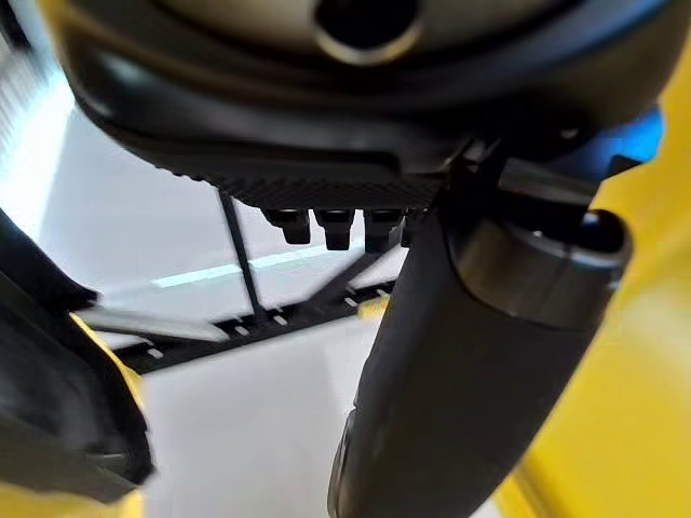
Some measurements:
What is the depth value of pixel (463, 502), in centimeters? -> Approximately 9.3 cm.
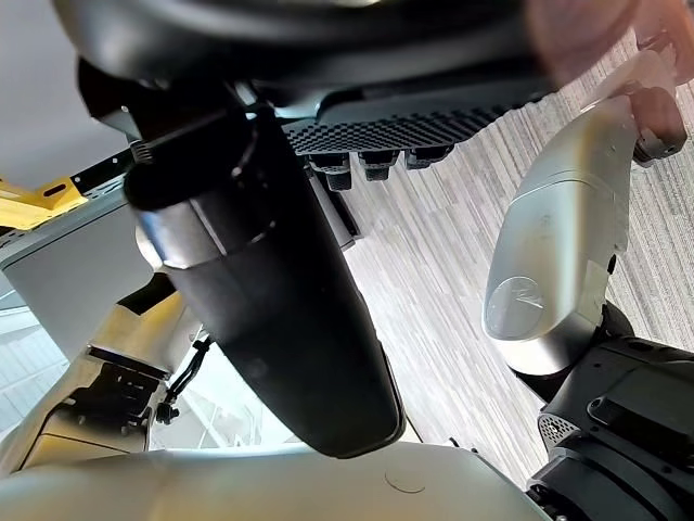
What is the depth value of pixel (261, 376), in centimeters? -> Approximately 6.2 cm.
